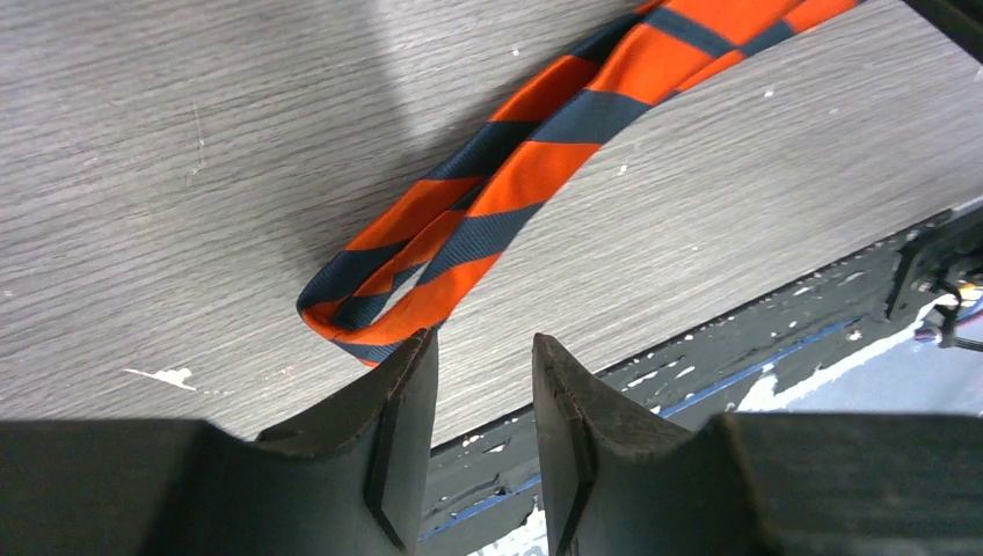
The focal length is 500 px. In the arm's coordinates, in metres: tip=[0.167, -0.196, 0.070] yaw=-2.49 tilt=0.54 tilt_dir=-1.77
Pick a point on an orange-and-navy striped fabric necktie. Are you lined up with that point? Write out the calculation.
Orange-and-navy striped fabric necktie: at (445, 232)
Spot straight below the gripper: (446, 290)
Error right in the picture: about 0.005 m
Error up in the picture: about 0.016 m
Picture right, in the arm's axes = (cos(yaw), sin(yaw)) = (cos(-2.49), sin(-2.49)) = (-0.795, -0.606)
Picture up, in the arm's axes = (-sin(yaw), cos(yaw)) = (0.606, -0.795)
Move = error right * picture right + error up * picture up = 0.005 * (-0.795, -0.606) + 0.016 * (0.606, -0.795) = (0.006, -0.016) m
Target = tip + move = (0.167, -0.196) + (0.006, -0.016) = (0.173, -0.212) m
Length of the move = sqrt(0.006^2 + (-0.016)^2) = 0.017 m
Lined up (within 0.02 m)? 0.017 < 0.02, so yes
